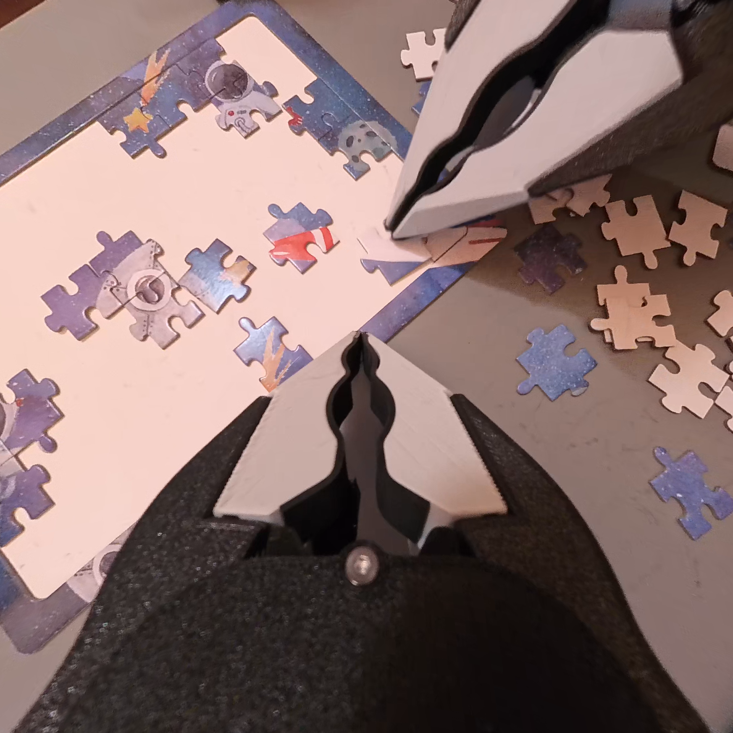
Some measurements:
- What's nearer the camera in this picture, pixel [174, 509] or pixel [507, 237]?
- Pixel [174, 509] is closer.
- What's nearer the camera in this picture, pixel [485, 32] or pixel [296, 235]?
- Pixel [485, 32] is closer.
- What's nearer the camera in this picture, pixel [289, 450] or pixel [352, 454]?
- Pixel [289, 450] is closer.
